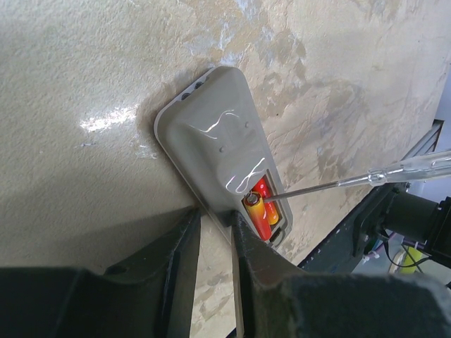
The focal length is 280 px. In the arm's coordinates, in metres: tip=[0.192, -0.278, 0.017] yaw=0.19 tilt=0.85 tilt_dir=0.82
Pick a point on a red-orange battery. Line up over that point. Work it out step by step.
Red-orange battery: at (261, 188)
Where the gripper would land: (214, 216)
Error right in the image: about 0.028 m
Error up in the image: about 0.011 m
Image right, in the arm's axes = (cos(yaw), sin(yaw)) = (cos(0.19), sin(0.19)) = (0.982, 0.189)
Image up, in the arm's axes = (-sin(yaw), cos(yaw)) = (-0.189, 0.982)
Move = error right * image right + error up * image up = 0.028 * (0.982, 0.189) + 0.011 * (-0.189, 0.982) = (0.025, 0.016) m
New position = tip + move = (0.192, -0.278) + (0.025, 0.016) = (0.217, -0.262) m
Distance to move = sqrt(0.025^2 + 0.016^2) = 0.030 m
Lined up already (within 0.02 m)? 0.030 >= 0.02, so no
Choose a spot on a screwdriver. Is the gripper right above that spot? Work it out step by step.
Screwdriver: at (433, 165)
Where the gripper would land: (214, 216)
Error right in the image: about 0.096 m
Error up in the image: about 0.025 m
Image right, in the arm's axes = (cos(yaw), sin(yaw)) = (cos(0.19), sin(0.19)) = (0.982, 0.189)
Image up, in the arm's axes = (-sin(yaw), cos(yaw)) = (-0.189, 0.982)
Move = error right * image right + error up * image up = 0.096 * (0.982, 0.189) + 0.025 * (-0.189, 0.982) = (0.090, 0.043) m
New position = tip + move = (0.192, -0.278) + (0.090, 0.043) = (0.282, -0.235) m
Distance to move = sqrt(0.090^2 + 0.043^2) = 0.100 m
Lined up (within 0.02 m)? 0.100 >= 0.02, so no
